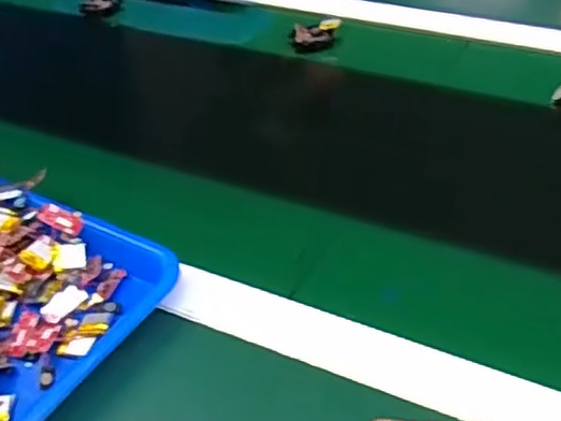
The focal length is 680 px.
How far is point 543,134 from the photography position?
4.067 feet

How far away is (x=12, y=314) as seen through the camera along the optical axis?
47.3 cm

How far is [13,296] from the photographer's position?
0.481 m

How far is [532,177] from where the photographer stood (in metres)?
1.270

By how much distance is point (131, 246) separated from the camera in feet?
1.587

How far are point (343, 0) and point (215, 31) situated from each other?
156mm

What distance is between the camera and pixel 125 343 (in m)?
0.438

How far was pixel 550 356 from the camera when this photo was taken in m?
0.582

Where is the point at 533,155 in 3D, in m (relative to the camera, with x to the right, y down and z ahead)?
(0.482, -0.104, 1.261)

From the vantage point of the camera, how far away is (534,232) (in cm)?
129.3

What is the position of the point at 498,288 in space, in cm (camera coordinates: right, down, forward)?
(20.4, 7.3, 61.8)

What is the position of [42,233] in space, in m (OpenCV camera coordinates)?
(-0.171, 0.018, 0.509)

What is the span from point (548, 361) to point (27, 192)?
457 millimetres

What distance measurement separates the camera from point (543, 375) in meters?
0.584
